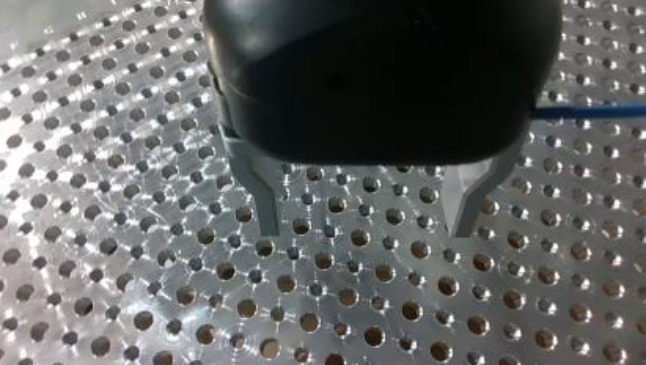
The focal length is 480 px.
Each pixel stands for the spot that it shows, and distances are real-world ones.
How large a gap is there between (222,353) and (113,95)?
0.496ft

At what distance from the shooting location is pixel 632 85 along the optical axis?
0.254 m

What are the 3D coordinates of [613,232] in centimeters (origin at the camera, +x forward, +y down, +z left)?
(22.1, 2.3, -13.6)

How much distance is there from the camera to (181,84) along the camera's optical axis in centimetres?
26.4

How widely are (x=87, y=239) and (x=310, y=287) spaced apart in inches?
4.25

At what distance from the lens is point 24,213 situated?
0.767ft

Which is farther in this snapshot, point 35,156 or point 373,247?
point 35,156

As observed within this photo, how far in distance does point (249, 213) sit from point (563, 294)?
0.485 ft

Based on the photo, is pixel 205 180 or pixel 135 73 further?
pixel 135 73

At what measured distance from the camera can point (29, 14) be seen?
11.42 inches

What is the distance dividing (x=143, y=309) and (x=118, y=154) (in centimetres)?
8.2

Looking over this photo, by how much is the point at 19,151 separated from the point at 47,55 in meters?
0.062

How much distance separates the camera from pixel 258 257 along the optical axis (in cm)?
22.0

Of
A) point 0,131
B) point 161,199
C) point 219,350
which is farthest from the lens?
point 0,131

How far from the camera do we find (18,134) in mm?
253

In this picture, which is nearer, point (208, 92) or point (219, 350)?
point (219, 350)

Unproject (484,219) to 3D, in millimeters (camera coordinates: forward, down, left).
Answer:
(224, 17, -76)

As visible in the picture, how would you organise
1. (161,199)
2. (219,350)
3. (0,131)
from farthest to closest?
(0,131)
(161,199)
(219,350)

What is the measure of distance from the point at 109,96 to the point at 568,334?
25.3cm

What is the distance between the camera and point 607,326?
0.201 m

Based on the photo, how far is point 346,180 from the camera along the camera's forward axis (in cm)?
23.6

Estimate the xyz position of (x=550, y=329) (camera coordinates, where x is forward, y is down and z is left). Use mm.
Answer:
(201, 63, -97)

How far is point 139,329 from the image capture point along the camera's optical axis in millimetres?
208
